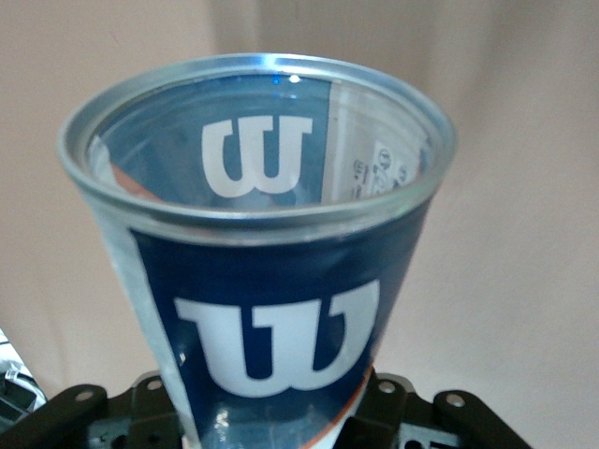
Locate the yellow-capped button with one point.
Not in this picture
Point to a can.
(267, 272)
